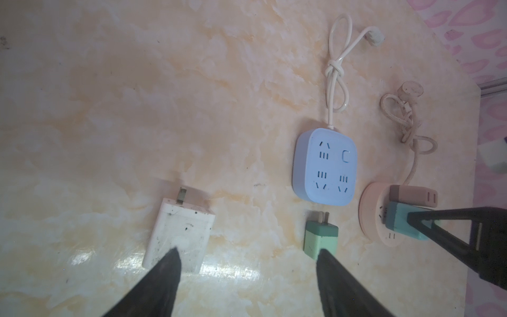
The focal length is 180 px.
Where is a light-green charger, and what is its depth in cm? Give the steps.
Pixel: (321, 234)
Edges: (305, 235), (337, 237)
Size in the image = sqrt((337 - 305)**2 + (237 - 235)**2) = 32 px
Real size ~ 4.5 cm
Depth = focal length * real size / size in the image = 180 * 4.5 / 32 = 25.3 cm
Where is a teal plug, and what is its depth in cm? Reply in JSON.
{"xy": [398, 209], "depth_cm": 27.2}
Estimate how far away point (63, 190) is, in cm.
16.0
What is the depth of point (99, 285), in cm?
16.8
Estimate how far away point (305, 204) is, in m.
0.267
